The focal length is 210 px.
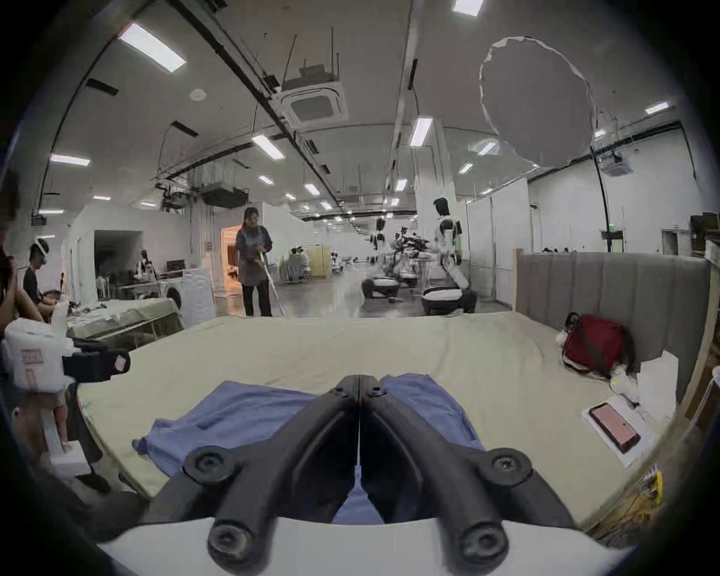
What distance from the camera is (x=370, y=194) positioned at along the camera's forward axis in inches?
325.61

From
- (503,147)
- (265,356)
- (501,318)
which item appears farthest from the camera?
(503,147)

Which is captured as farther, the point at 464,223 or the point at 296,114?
the point at 464,223

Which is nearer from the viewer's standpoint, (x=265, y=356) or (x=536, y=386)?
(x=536, y=386)

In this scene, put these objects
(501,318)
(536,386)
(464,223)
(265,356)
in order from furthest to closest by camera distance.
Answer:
(464,223)
(501,318)
(265,356)
(536,386)

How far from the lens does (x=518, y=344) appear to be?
652 millimetres

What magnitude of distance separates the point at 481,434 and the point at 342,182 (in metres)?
9.40

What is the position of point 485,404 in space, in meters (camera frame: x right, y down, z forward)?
(0.291, 0.268, 0.390)

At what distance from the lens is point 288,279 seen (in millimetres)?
7256

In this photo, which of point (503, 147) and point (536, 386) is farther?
point (503, 147)

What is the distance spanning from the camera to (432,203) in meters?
5.68

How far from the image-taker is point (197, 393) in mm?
435

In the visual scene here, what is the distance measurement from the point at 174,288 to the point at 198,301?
15.12 inches

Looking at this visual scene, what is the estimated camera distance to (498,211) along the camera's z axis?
2726mm

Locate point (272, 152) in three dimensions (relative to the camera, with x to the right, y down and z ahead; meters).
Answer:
(-2.007, -3.116, 3.985)

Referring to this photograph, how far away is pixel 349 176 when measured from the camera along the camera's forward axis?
826.1 centimetres

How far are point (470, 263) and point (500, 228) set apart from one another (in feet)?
4.39

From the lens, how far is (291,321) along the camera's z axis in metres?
1.18

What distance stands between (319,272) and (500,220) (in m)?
6.50

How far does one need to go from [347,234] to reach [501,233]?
619.5 centimetres

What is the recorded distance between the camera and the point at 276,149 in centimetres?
390.2

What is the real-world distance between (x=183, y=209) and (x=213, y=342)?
326.85 inches

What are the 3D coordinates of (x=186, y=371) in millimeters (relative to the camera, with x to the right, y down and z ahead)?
(-606, 291, 545)
